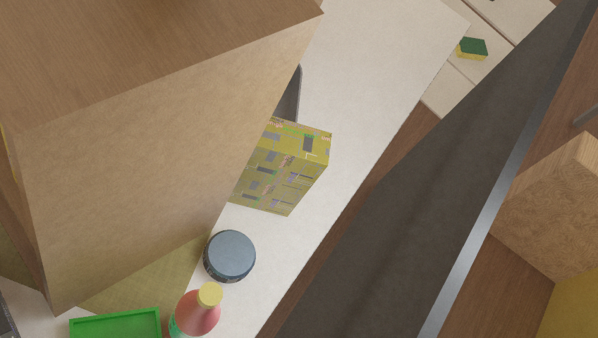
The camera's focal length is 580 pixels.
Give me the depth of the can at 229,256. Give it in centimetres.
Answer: about 93.9 cm
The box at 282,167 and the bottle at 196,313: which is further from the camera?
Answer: the box
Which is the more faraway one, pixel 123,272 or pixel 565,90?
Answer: pixel 565,90
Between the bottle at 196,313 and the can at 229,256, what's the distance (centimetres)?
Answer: about 20.7 cm
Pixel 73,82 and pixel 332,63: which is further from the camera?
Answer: pixel 332,63
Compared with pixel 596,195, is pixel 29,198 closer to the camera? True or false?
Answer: true
